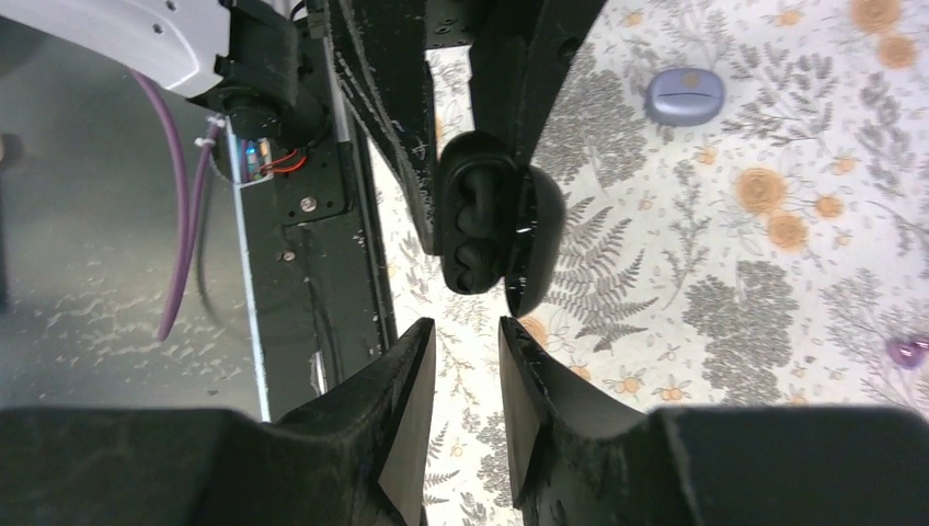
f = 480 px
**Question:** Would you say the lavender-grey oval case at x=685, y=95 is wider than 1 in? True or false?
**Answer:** True

